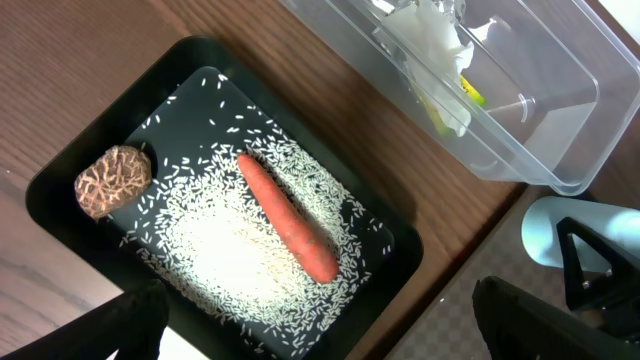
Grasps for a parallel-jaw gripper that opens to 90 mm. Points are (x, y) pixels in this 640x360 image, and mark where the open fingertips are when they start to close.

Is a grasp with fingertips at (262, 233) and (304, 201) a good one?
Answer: Yes

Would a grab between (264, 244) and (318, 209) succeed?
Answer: Yes

